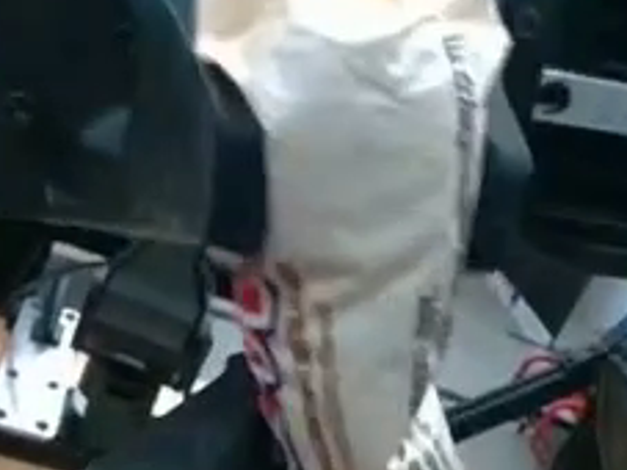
When pixel (603,120) and pixel (114,369) are compared by distance to the camera, the closer is pixel (603,120).
The range from the camera to pixel (609,161) is 17cm.
In this image, the depth of pixel (611,153) is roughly 17cm.
Between pixel (125,76) and pixel (291,302), the one lying at greater depth is pixel (125,76).
The camera's distance to pixel (421,134) comes out to 7cm.
As the crow flies, pixel (125,76) to pixel (609,161) is 10cm.
